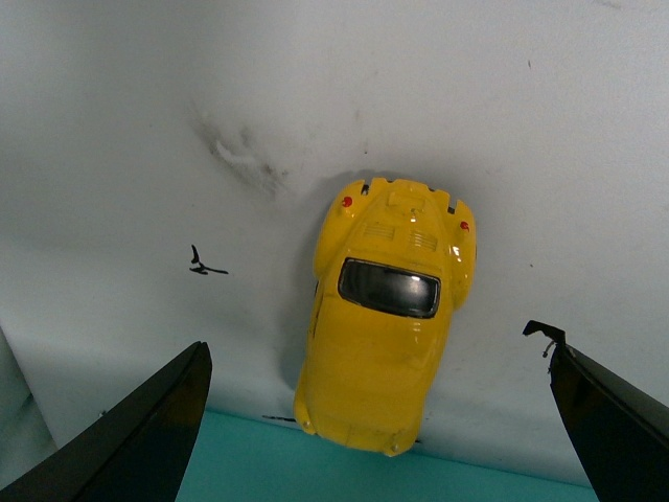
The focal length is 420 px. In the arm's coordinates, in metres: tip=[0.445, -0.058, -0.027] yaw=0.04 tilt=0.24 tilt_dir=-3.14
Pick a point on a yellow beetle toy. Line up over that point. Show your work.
Yellow beetle toy: pixel (387, 315)
Going straight down, the gripper lands at: (374, 327)
Offset right in the picture: about 0.003 m
Offset up in the picture: about 0.004 m
Picture right, in the arm's axes = (cos(yaw), sin(yaw)) = (cos(0.04), sin(0.04)) = (0.999, 0.040)
Picture up, in the arm's axes = (-sin(yaw), cos(yaw)) = (-0.040, 0.999)
Move = offset right * picture right + offset up * picture up = 0.003 * (0.999, 0.040) + 0.004 * (-0.040, 0.999) = (0.003, 0.004) m
Goal = tip + move = (0.445, -0.058) + (0.003, 0.004) = (0.448, -0.054) m
Distance to move = sqrt(0.003^2 + 0.004^2) = 0.005 m
Lined up to begin with (within 0.02 m)? 0.005 < 0.02, so yes
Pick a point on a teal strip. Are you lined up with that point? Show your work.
Teal strip: pixel (315, 476)
Going straight down, the gripper lands at: (374, 327)
Offset right in the picture: about -0.019 m
Offset up in the picture: about -0.091 m
Picture right, in the arm's axes = (cos(yaw), sin(yaw)) = (cos(0.04), sin(0.04)) = (0.999, 0.040)
Picture up, in the arm's axes = (-sin(yaw), cos(yaw)) = (-0.040, 0.999)
Move = offset right * picture right + offset up * picture up = -0.019 * (0.999, 0.040) + (-0.091) * (-0.040, 0.999) = (-0.015, -0.092) m
Goal = tip + move = (0.445, -0.058) + (-0.015, -0.092) = (0.430, -0.150) m
Distance to move = sqrt((-0.015)^2 + (-0.092)^2) = 0.093 m
Lined up (within 0.02 m)? 0.093 >= 0.02, so no
